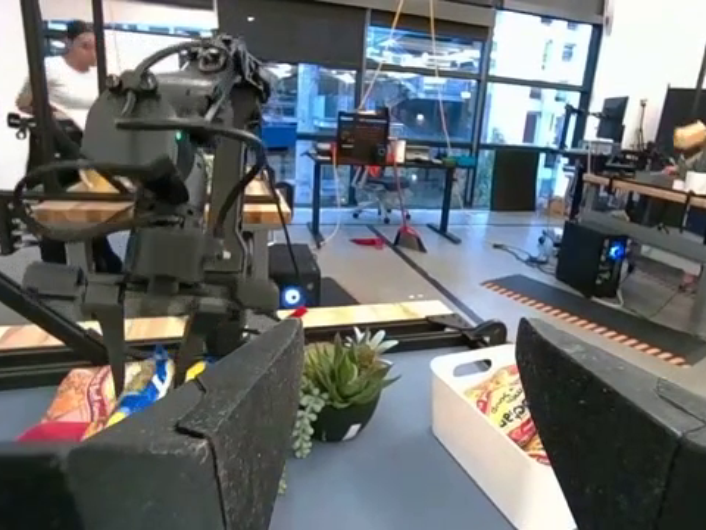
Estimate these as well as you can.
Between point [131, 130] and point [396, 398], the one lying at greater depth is point [396, 398].
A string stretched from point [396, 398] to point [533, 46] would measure 16.8 ft.
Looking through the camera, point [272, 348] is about 0.3 ft away.
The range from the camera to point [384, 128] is 12.2 ft.
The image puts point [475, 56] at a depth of 15.3 ft.
